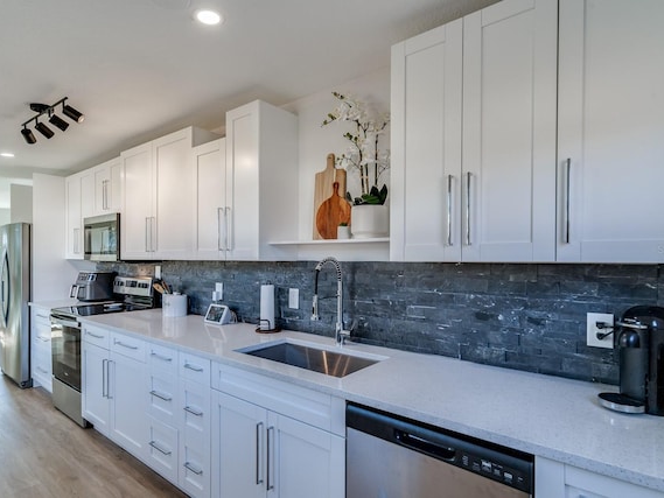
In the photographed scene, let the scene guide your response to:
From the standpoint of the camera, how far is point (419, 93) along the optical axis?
161 cm

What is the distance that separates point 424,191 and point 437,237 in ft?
0.65

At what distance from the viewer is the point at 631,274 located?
1.36 metres

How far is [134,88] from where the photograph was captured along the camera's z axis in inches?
92.1

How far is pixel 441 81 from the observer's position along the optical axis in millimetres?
1544

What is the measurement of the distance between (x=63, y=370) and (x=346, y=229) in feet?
9.67

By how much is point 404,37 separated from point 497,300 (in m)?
1.30

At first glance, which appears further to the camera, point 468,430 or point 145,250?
point 145,250

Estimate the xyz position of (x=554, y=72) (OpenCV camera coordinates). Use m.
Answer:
(0.74, -0.59, 1.27)

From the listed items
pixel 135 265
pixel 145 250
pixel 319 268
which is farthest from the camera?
pixel 135 265

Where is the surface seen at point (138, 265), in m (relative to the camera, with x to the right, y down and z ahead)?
(-1.99, 0.17, 3.93)

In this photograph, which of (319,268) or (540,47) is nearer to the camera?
(540,47)

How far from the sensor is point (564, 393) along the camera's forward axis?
4.42 feet

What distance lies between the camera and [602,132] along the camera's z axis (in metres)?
1.18

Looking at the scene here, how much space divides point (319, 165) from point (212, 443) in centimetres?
168

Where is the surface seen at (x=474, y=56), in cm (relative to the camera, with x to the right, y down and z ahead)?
(54, -73, 146)

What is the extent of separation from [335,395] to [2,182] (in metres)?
6.03

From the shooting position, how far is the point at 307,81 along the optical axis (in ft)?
7.46

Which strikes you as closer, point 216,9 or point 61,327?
point 216,9

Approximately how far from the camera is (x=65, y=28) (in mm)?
1720

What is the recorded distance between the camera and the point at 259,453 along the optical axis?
1.71 metres

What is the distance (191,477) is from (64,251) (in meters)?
3.54

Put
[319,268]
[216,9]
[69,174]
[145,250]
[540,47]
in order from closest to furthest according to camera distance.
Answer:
1. [540,47]
2. [216,9]
3. [319,268]
4. [145,250]
5. [69,174]
